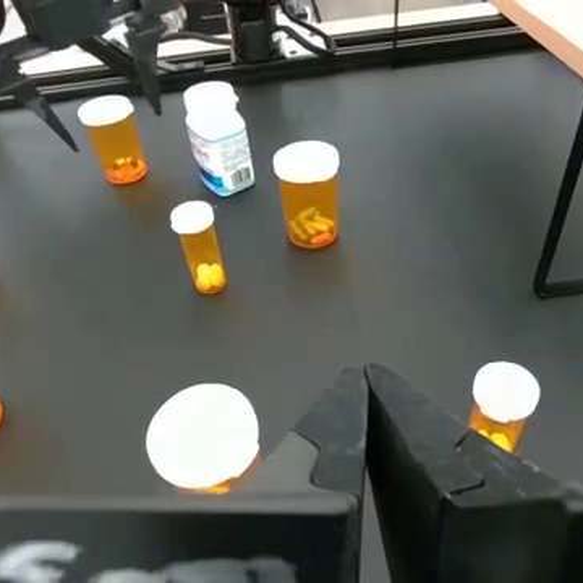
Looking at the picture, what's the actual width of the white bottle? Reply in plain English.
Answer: That'd be about 0.045 m.
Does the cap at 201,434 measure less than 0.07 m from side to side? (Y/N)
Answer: Y
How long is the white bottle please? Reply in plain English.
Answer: About 0.090 m, I think.
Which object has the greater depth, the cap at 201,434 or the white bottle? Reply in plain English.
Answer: The more distant is the white bottle.
